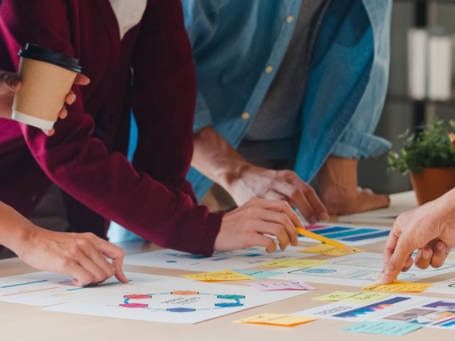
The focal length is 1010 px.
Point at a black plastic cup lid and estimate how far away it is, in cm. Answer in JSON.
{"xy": [50, 57], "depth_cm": 128.0}
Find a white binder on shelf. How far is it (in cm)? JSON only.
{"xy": [417, 63], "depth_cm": 450.0}
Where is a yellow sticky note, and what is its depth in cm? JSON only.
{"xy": [277, 319], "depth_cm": 109.5}
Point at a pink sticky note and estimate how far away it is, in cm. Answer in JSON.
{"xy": [280, 286], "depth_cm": 125.9}
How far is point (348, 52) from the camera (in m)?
2.147
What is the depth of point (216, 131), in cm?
201.5
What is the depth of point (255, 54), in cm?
206.1
